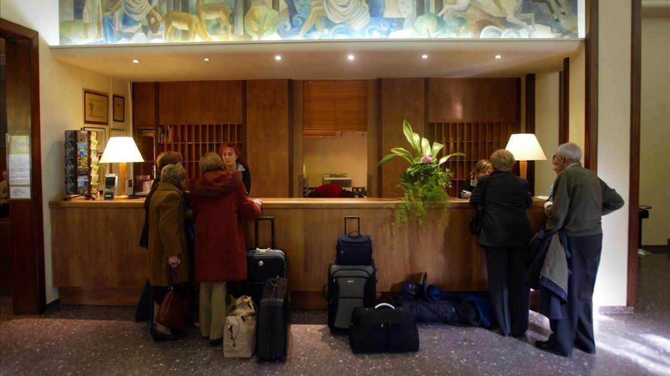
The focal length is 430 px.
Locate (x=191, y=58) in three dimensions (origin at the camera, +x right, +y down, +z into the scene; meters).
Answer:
(-1.58, -1.42, 4.67)

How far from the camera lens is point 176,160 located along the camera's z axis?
3609 mm

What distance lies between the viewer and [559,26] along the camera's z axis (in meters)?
4.32

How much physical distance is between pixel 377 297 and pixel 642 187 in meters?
5.32

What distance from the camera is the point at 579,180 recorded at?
309 cm

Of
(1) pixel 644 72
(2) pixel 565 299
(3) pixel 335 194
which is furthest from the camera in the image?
(1) pixel 644 72

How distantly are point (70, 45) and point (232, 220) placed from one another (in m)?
2.69

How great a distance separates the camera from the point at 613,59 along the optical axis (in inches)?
158

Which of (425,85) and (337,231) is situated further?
(425,85)

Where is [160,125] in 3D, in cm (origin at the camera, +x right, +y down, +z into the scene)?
(-266, -96, 648)

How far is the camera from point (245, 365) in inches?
122

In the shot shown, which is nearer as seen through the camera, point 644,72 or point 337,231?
point 337,231

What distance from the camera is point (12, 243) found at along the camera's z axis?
4039mm

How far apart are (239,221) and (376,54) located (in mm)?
2359

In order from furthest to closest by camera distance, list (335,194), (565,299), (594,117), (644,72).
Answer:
(644,72), (335,194), (594,117), (565,299)

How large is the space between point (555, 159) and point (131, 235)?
3914 millimetres

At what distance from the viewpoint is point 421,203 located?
3.92 meters

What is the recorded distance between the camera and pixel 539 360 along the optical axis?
124 inches

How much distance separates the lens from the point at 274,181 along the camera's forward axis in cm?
634

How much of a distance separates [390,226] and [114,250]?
8.97 ft

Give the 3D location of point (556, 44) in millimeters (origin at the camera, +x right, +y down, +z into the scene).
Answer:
(2209, -1429, 4242)

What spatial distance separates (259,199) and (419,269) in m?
1.67
